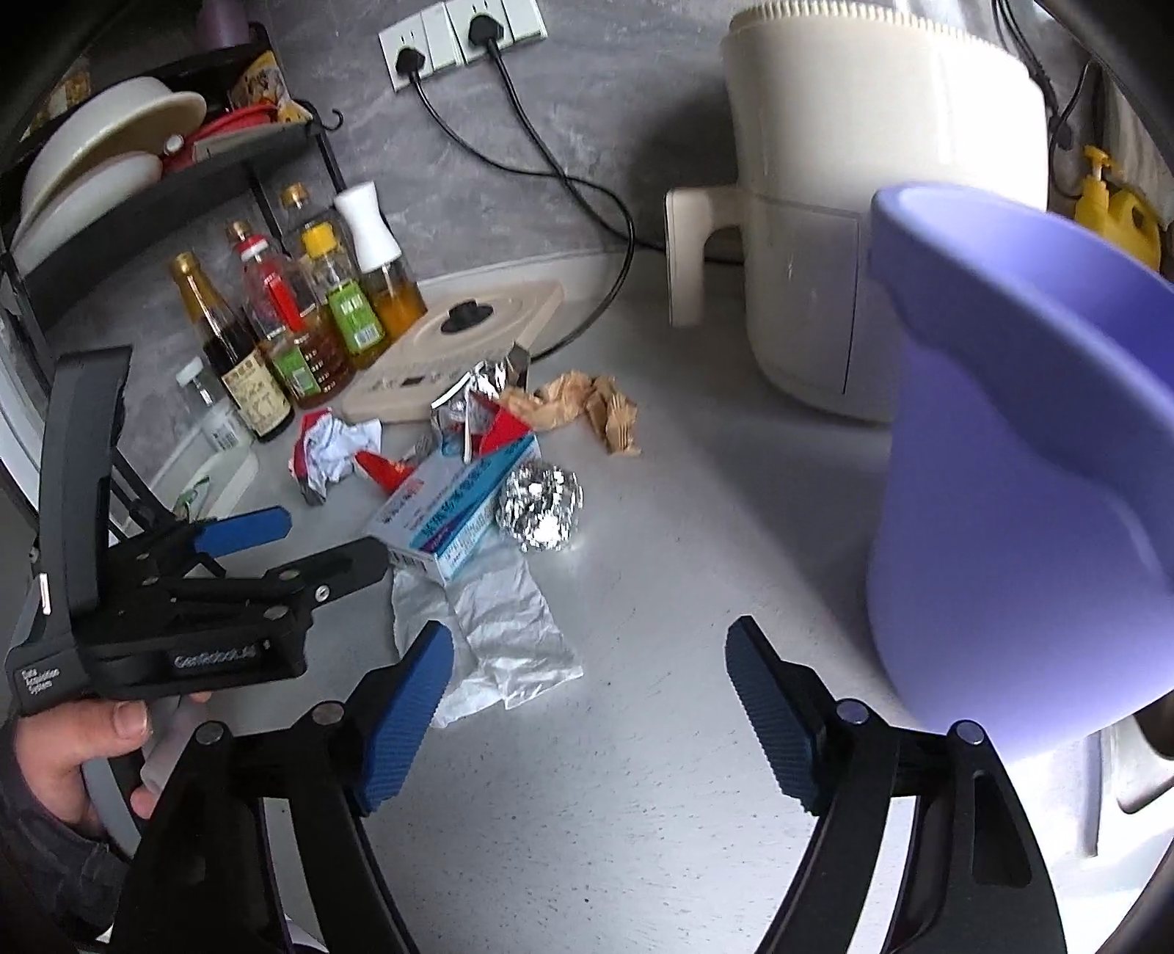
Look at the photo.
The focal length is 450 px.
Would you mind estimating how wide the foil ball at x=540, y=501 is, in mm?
It measures about 41 mm.
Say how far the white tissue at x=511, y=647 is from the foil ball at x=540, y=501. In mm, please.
Close to 71 mm.
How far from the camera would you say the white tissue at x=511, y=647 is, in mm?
Around 194 mm.
